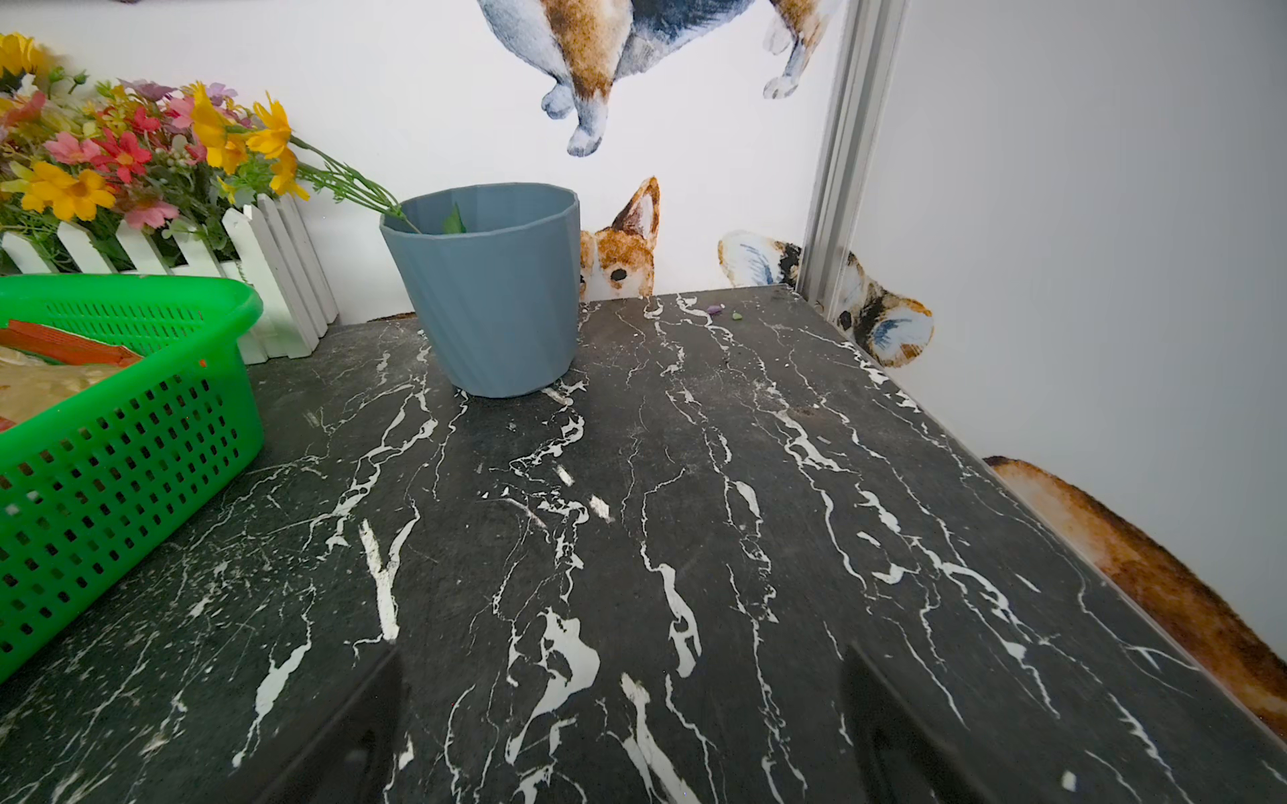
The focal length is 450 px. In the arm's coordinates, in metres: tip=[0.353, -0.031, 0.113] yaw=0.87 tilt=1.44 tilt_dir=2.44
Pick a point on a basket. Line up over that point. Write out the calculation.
Basket: pixel (105, 453)
Where the gripper would land: below the image
Gap right in the image: about -0.250 m
Gap up in the image: about 0.113 m
Image right, in the arm's axes = (cos(yaw), sin(yaw)) = (cos(0.87), sin(0.87)) = (0.645, 0.764)
Image up, in the arm's axes = (-sin(yaw), cos(yaw)) = (-0.764, 0.645)
Move = gap right * image right + gap up * image up = -0.250 * (0.645, 0.764) + 0.113 * (-0.764, 0.645) = (-0.248, -0.118) m
Target = tip + move = (0.353, -0.031) + (-0.248, -0.118) = (0.105, -0.149) m
Distance to move = sqrt((-0.248)^2 + (-0.118)^2) = 0.275 m
Lined up already (within 0.02 m)? 0.275 >= 0.02, so no
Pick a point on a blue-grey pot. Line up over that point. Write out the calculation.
Blue-grey pot: pixel (494, 299)
Where the gripper would land: below the image
Gap right in the image: about -0.087 m
Gap up in the image: about 0.224 m
Image right, in the arm's axes = (cos(yaw), sin(yaw)) = (cos(0.87), sin(0.87)) = (0.645, 0.764)
Image up, in the arm's axes = (-sin(yaw), cos(yaw)) = (-0.764, 0.645)
Move = gap right * image right + gap up * image up = -0.087 * (0.645, 0.764) + 0.224 * (-0.764, 0.645) = (-0.227, 0.078) m
Target = tip + move = (0.353, -0.031) + (-0.227, 0.078) = (0.126, 0.047) m
Distance to move = sqrt((-0.227)^2 + 0.078^2) = 0.240 m
Lined up already (within 0.02 m)? 0.240 >= 0.02, so no
